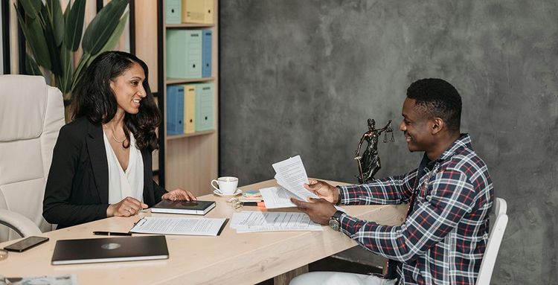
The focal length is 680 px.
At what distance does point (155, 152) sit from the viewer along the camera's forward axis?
14.6 feet

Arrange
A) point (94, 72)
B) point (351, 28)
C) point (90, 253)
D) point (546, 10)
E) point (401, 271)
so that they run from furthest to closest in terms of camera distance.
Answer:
point (351, 28)
point (546, 10)
point (94, 72)
point (401, 271)
point (90, 253)

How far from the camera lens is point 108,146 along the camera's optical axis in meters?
2.64

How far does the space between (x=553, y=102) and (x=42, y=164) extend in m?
2.36

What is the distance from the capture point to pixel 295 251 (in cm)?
215

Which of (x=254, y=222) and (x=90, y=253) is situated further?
(x=254, y=222)

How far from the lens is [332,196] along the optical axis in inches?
102

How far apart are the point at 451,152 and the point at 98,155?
4.30ft

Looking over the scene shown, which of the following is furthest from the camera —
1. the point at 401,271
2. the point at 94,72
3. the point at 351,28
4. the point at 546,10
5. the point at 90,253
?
the point at 351,28

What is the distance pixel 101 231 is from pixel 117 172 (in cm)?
57

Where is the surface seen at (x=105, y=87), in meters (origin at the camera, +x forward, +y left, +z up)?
(2.67, 0.68, 0.21)

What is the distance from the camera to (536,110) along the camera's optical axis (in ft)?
10.9

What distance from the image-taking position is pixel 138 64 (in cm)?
273

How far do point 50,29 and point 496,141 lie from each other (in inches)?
91.9

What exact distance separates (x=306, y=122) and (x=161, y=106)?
0.92 meters

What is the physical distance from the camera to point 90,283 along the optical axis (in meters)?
1.66

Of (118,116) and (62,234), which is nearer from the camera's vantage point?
(62,234)

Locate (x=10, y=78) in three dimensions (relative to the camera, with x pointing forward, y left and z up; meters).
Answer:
(2.73, 1.07, 0.26)

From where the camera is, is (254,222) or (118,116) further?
(118,116)

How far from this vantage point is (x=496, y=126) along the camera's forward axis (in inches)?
137

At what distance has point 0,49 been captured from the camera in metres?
3.47

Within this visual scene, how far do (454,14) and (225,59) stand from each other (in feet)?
5.55

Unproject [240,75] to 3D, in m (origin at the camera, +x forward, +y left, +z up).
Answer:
(4.61, 0.26, 0.45)
